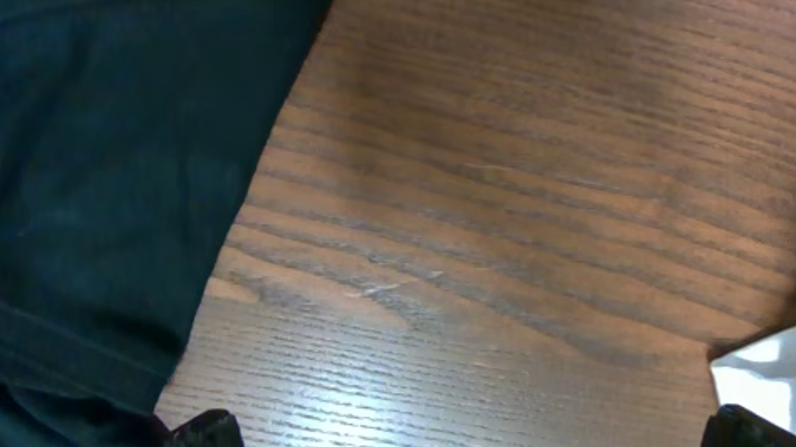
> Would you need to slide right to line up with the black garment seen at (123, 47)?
nope
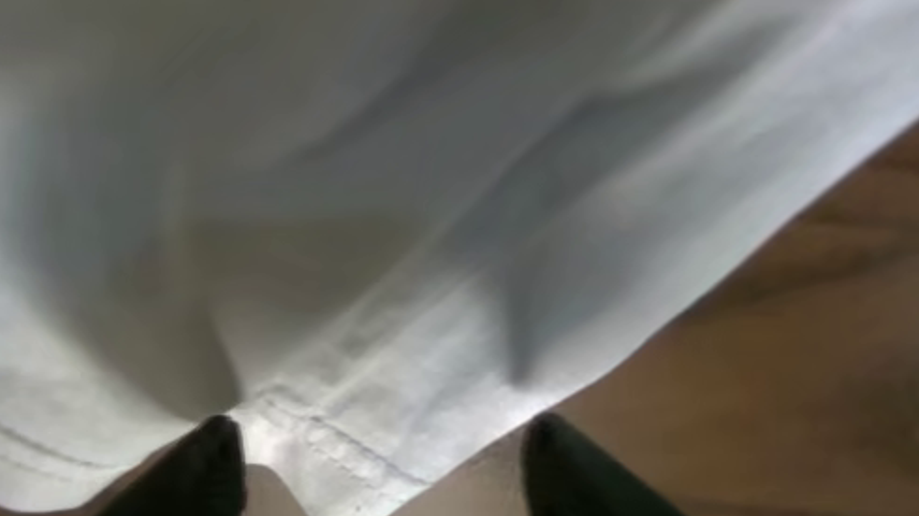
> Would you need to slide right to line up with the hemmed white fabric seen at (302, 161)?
nope
